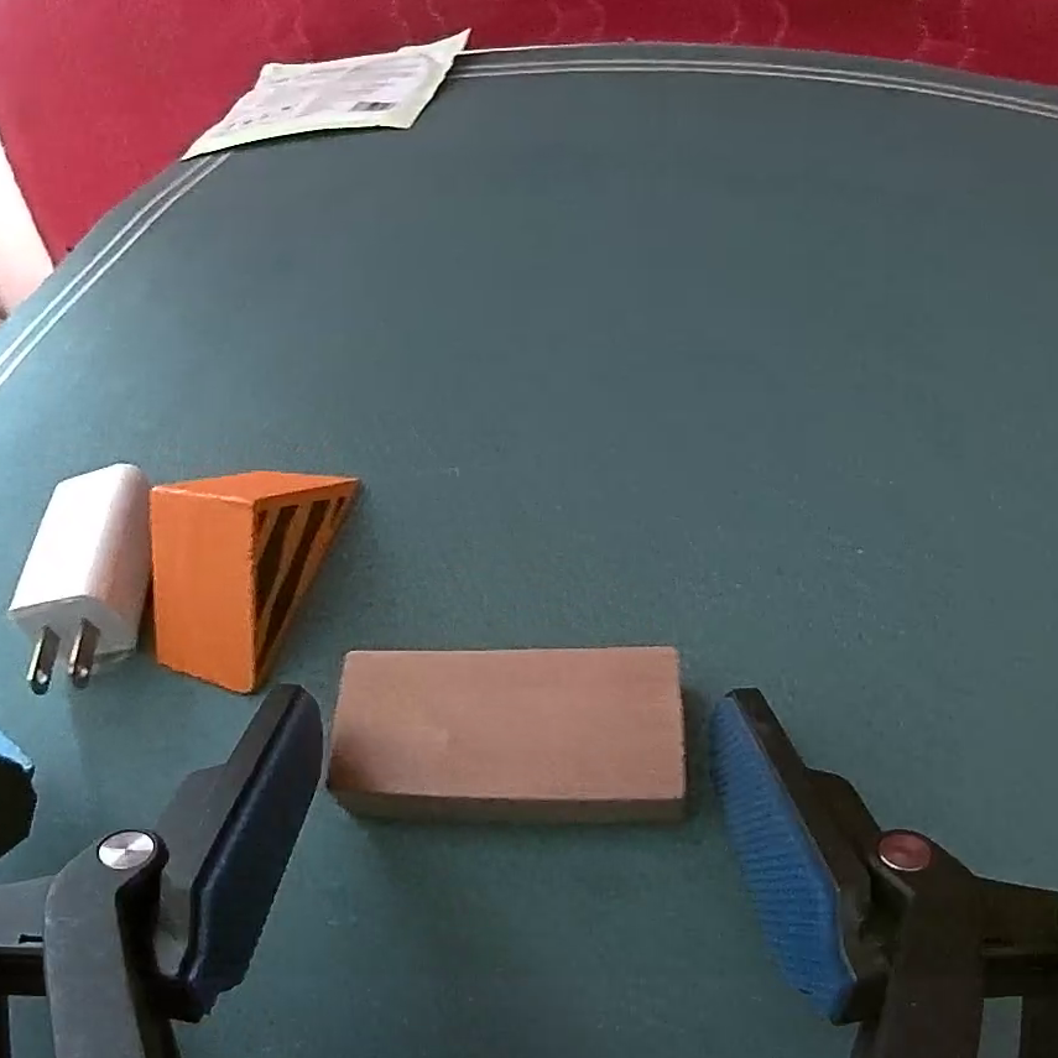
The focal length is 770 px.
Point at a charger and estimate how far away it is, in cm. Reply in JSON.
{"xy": [83, 571], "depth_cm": 14.9}
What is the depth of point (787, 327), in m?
0.187
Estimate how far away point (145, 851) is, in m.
0.072
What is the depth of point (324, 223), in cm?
27.0
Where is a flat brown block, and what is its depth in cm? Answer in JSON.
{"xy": [509, 750], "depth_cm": 11.8}
